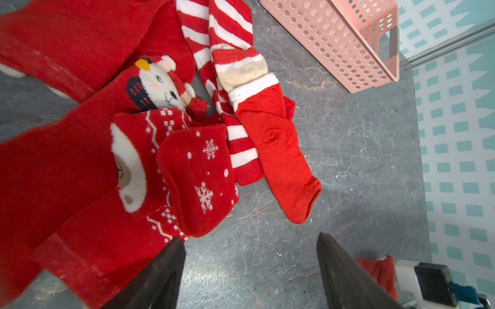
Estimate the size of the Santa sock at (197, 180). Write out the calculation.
Physical size ≈ 8.1 cm
Edge pixels: (188, 129), (207, 232)
Size in the image = √((207 − 188)² + (232 − 129)²) = 105 px
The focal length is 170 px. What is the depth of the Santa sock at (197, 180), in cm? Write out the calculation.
Distance = focal length × physical size ÷ size in the image = 170 × 8.1 ÷ 105 = 13.1 cm
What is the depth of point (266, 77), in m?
0.217
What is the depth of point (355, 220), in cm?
33.9
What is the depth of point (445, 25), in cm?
55.9
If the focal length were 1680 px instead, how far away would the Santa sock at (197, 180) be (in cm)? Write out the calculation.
Distance = focal length × physical size ÷ size in the image = 1680 × 8.1 ÷ 105 = 129.6 cm
